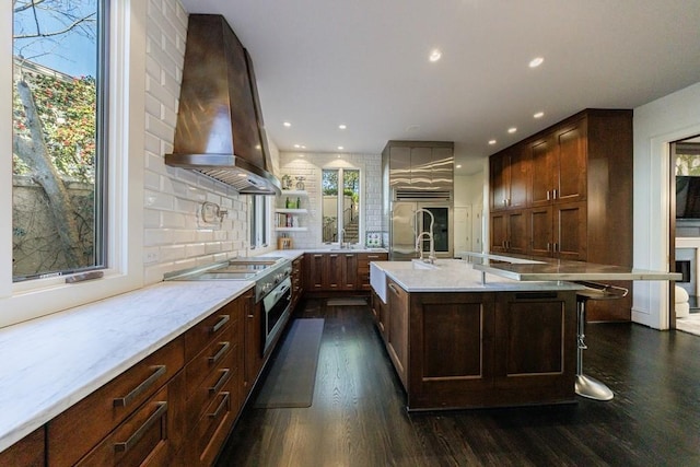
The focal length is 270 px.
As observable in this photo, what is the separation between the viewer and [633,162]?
3.60 meters

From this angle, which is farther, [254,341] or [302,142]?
[302,142]

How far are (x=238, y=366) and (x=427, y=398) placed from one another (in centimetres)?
126

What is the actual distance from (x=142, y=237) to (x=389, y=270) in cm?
187

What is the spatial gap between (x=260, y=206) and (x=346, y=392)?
130 inches

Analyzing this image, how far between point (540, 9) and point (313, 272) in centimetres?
433

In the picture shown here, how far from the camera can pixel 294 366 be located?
2504 mm

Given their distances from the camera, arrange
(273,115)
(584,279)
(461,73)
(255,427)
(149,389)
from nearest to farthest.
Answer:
(149,389)
(584,279)
(255,427)
(461,73)
(273,115)

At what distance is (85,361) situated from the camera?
730 mm

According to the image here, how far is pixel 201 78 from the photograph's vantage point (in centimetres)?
203

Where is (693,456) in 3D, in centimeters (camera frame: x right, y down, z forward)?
(192, 125, 152)

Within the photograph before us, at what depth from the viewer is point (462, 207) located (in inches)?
313

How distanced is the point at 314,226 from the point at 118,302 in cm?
431

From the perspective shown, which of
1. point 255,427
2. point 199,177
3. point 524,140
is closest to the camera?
point 255,427

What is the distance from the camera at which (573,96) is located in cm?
322

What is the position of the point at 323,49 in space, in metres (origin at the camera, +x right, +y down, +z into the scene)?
(-0.24, -1.62, 2.41)

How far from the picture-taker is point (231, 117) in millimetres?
1963

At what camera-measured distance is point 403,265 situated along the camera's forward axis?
2936 millimetres

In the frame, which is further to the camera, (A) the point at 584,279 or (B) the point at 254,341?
(B) the point at 254,341

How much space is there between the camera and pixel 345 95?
322cm

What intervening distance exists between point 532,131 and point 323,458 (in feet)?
16.8

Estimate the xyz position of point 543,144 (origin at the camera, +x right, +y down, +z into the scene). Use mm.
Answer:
(3043, -1397, 4297)

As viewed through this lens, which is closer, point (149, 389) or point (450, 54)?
point (149, 389)
